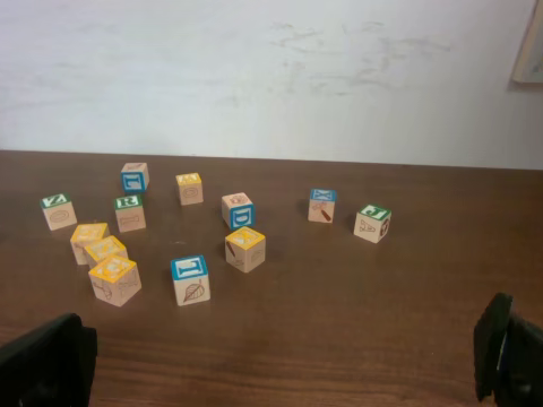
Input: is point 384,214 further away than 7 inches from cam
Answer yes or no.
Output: yes
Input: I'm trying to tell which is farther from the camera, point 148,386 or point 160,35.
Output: point 160,35
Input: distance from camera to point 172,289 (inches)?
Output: 13.8 inches
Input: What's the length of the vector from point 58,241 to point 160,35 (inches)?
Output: 12.9 inches
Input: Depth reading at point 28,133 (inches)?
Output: 24.7 inches
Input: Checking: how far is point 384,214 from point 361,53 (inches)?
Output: 10.2 inches
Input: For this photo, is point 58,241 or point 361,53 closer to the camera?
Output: point 58,241
